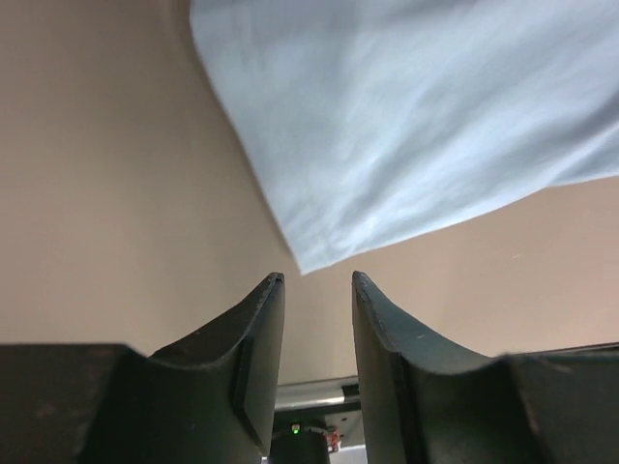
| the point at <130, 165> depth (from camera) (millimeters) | 187 |
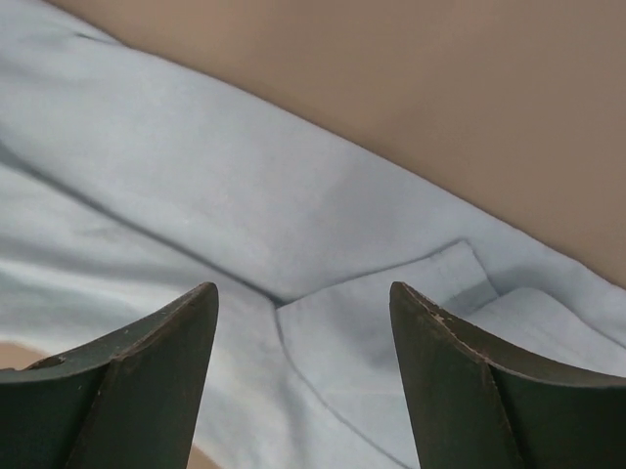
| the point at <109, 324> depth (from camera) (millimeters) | 252 |
